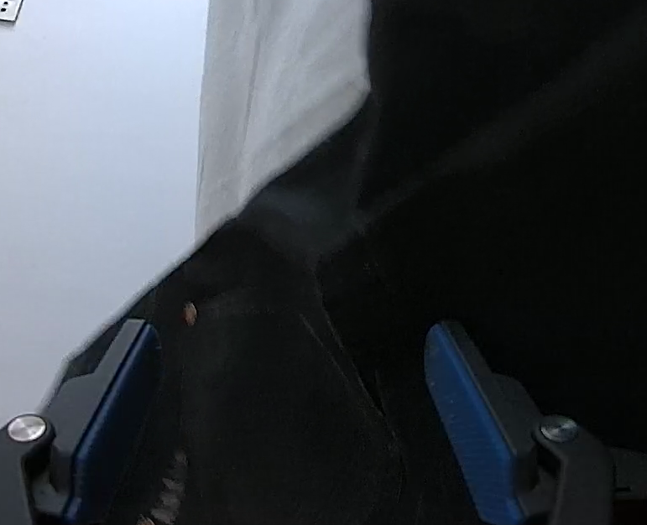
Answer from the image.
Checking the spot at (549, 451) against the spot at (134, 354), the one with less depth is the spot at (549, 451).
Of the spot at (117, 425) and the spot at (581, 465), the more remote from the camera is the spot at (117, 425).
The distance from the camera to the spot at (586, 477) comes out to 7.1 cm.
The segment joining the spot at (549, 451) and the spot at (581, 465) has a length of 0.7 cm.
